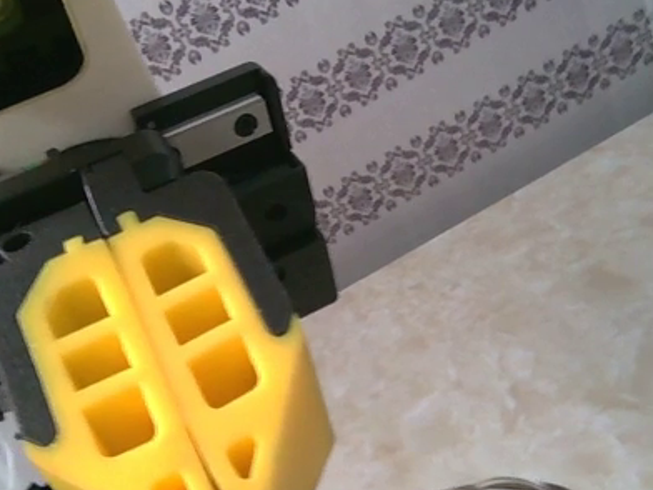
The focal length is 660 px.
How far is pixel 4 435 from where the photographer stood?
0.434 m

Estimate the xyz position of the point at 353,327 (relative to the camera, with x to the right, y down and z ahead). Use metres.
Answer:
(0.029, 0.090, 0.716)

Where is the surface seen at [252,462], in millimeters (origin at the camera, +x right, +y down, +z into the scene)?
(-12, 35, 104)

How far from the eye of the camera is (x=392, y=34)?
75.0 centimetres

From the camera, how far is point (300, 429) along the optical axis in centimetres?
11.0

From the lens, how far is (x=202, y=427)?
103 millimetres

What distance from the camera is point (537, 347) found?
569 millimetres

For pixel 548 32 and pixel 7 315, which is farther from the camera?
pixel 548 32

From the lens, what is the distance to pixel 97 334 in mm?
112

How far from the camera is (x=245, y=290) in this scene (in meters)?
0.118

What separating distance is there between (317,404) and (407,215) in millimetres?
728

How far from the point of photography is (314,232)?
0.176 meters

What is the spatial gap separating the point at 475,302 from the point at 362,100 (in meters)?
0.270

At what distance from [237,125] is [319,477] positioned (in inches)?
3.41

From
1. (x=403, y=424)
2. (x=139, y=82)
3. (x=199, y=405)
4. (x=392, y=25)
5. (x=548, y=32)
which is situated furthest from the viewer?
(x=548, y=32)

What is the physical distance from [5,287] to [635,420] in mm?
460

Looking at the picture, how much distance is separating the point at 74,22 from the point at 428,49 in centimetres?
68.8

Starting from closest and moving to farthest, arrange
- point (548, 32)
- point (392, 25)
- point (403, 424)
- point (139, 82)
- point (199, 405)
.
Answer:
point (199, 405), point (139, 82), point (403, 424), point (392, 25), point (548, 32)

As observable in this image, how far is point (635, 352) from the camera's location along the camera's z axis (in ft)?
1.699

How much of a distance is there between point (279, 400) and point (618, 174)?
2.339ft

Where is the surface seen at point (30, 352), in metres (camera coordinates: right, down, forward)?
(-0.052, 0.019, 0.111)

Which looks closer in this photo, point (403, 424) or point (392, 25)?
point (403, 424)
